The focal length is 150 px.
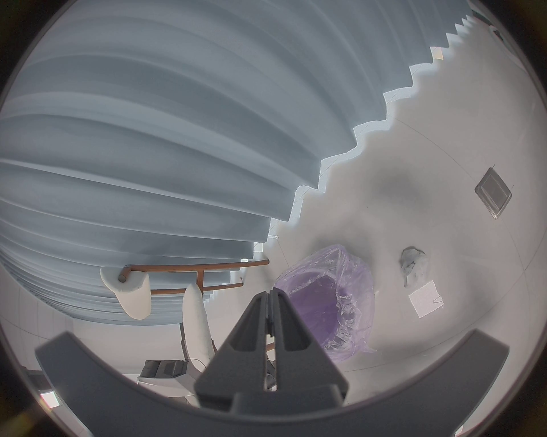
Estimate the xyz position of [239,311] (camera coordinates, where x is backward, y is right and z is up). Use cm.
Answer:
(-99.4, -25.3, -70.4)

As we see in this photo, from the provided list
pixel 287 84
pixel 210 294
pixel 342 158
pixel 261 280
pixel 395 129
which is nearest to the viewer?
pixel 287 84

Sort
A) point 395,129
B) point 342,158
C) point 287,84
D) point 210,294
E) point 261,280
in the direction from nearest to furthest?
point 287,84 → point 395,129 → point 342,158 → point 261,280 → point 210,294

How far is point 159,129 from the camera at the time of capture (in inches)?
10.94

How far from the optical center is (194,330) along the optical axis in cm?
41.7

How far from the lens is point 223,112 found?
30.8cm

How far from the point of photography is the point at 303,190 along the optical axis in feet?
2.33

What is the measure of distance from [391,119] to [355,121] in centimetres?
15.3

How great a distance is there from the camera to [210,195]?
0.45 meters

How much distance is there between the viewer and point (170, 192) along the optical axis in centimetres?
36.0

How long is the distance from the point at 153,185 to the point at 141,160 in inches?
3.00

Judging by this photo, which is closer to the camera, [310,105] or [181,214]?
[310,105]

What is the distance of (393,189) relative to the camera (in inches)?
16.47

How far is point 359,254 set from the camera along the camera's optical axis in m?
0.48

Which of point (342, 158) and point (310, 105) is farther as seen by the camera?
point (342, 158)

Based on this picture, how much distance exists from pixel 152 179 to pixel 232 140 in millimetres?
239

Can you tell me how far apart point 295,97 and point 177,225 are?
1.884ft

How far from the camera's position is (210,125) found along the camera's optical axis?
0.31m

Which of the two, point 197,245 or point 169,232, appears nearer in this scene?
point 169,232

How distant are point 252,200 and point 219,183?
14.9cm

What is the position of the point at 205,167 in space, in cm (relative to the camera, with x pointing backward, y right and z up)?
(-41.2, -20.6, 15.5)

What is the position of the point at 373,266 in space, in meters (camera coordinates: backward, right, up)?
(-0.438, 0.346, -0.165)

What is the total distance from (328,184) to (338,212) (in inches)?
5.36
